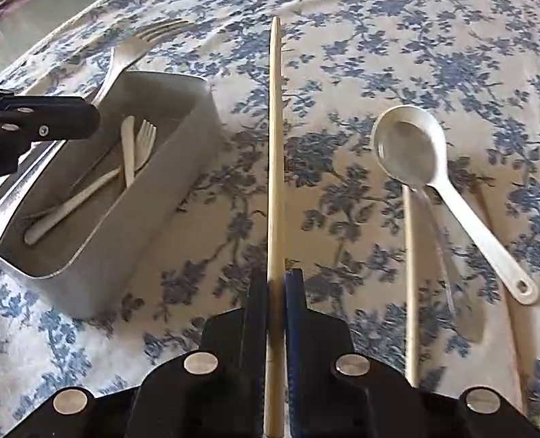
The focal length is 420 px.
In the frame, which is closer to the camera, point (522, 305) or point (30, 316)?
point (522, 305)

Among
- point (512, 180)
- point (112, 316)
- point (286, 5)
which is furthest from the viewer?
point (286, 5)

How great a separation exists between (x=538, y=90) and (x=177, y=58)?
1.331ft

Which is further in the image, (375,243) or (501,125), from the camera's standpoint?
(501,125)

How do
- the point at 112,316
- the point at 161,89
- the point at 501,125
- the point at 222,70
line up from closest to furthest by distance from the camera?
the point at 112,316
the point at 501,125
the point at 161,89
the point at 222,70

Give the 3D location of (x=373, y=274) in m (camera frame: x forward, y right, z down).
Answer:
(0.255, 0.064, 0.035)

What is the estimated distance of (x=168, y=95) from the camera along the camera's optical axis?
0.360 metres

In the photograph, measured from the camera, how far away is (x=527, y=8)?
46.5 cm

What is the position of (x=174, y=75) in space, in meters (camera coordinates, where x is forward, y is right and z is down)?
(0.344, -0.085, -0.124)

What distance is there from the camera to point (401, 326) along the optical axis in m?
0.230

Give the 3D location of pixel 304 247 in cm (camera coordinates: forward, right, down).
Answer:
(27.7, 2.3, 1.9)

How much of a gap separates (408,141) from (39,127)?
24.4cm

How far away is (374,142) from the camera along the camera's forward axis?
0.306m

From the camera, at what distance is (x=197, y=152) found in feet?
1.041

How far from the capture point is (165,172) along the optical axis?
0.942 feet

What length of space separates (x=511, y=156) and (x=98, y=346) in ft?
1.112

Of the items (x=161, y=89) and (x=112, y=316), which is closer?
(x=112, y=316)

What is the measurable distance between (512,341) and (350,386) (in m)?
0.187

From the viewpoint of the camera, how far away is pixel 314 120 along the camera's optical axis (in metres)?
0.359

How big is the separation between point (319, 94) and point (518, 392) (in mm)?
304

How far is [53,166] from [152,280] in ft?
0.480

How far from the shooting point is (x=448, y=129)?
12.87 inches

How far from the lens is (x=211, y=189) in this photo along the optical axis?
32.3 cm
